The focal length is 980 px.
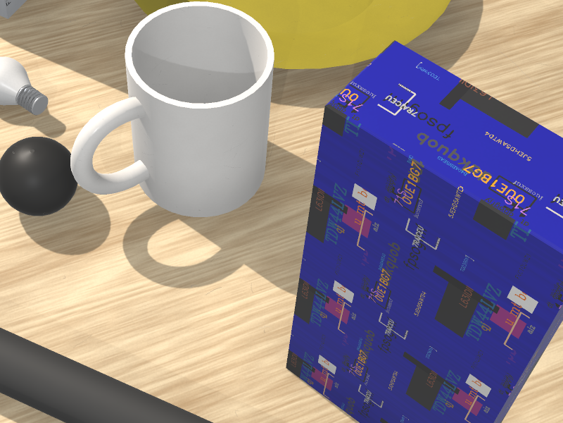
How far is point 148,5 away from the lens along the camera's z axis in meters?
0.551

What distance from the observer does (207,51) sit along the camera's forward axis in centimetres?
48.9

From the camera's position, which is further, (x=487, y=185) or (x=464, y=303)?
(x=464, y=303)

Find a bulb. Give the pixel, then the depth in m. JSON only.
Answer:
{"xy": [19, 87], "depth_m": 0.510}

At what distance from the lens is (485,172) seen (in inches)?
11.42

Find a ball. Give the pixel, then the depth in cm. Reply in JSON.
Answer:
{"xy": [36, 176], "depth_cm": 45.8}

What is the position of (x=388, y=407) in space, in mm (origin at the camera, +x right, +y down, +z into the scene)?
(44, 81, 405)

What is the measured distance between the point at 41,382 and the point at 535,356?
0.202 metres

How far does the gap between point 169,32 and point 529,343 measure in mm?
244

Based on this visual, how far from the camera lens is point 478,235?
0.294 metres

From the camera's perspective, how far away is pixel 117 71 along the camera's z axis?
0.547 meters

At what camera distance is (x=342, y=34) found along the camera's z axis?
1.849 ft

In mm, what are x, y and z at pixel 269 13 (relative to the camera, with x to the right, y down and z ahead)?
(-7, -116, 576)

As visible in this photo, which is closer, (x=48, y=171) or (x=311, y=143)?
(x=48, y=171)

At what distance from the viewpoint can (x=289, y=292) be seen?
1.543ft

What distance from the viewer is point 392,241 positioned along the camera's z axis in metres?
0.326

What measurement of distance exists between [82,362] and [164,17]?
164 mm

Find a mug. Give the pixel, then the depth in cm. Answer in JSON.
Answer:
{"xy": [186, 137], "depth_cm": 44.3}

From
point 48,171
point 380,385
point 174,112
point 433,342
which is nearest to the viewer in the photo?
point 433,342
